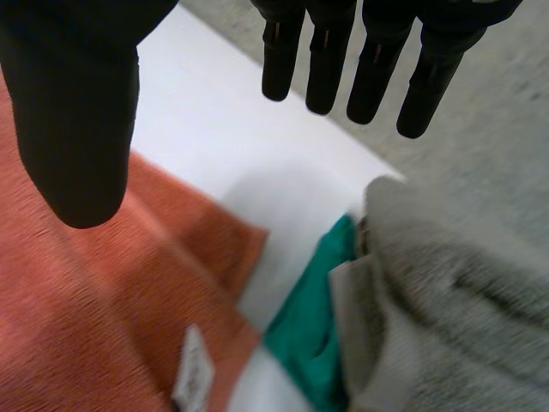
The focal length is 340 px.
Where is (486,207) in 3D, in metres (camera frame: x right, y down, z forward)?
(0.367, 0.007, 0.572)

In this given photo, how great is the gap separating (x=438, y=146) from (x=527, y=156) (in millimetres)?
127

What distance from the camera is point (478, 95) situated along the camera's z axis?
497 mm

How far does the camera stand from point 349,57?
530 mm

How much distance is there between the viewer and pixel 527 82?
1.538 feet

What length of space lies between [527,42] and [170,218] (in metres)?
0.512

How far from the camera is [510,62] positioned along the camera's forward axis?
1.522 ft

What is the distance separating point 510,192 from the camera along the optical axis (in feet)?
1.798

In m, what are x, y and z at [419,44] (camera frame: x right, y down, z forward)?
(0.217, -0.232, 0.490)

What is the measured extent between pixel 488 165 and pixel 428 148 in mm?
95

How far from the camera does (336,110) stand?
1.893ft

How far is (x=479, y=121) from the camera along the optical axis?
512 mm

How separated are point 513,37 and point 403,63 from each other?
0.138 meters

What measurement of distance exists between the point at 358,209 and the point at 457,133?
239 mm

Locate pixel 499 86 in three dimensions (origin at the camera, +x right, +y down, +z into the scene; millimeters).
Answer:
(328, -168, 482)

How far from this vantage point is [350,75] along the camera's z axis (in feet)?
1.783

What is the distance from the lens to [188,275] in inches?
9.09

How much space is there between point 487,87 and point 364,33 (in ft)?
0.643
